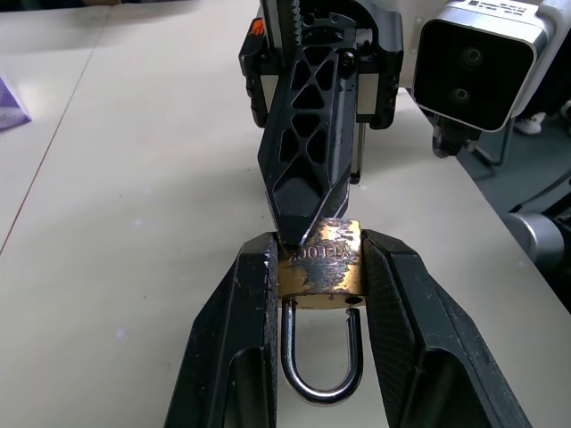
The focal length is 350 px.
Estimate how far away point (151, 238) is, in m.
0.260
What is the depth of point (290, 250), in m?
0.092
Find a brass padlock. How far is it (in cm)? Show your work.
Location: (319, 274)
Opposite edges: (322, 219), (322, 308)
Size in pixels = 308 - 219 = 89 px
Physical size: about 2.4 cm
Distance from the camera = focal length * physical size / size in pixels = 350 * 2.4 / 89 = 9.4 cm
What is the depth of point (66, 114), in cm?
37.5
